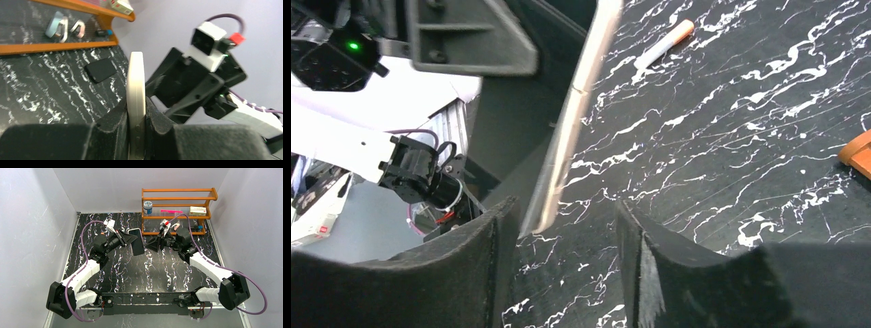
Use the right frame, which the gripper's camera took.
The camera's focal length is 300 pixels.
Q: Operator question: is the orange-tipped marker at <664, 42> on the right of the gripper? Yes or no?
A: yes
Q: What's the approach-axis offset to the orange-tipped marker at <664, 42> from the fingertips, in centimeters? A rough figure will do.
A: Around 40 centimeters forward.
